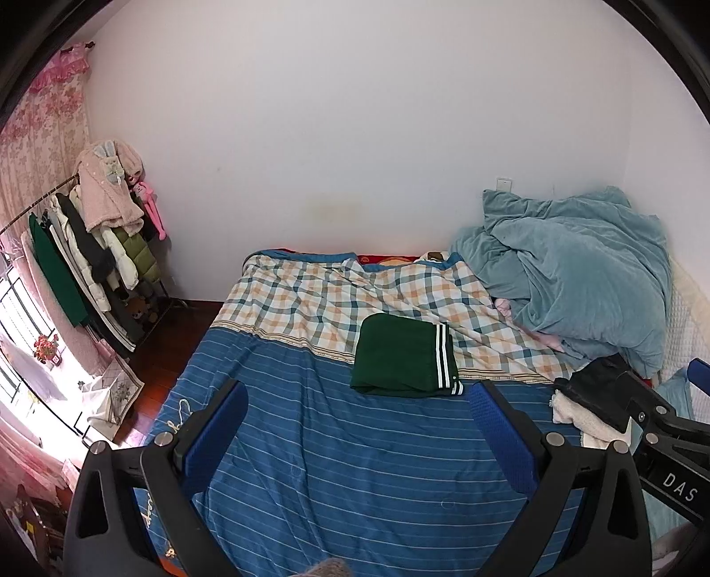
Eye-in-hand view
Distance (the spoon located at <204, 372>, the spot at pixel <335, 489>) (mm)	not in this picture
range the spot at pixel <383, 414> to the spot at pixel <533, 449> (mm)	596
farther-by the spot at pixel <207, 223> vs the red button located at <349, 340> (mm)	not in frame
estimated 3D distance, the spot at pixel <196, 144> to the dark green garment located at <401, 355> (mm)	1205
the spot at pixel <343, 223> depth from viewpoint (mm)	1115
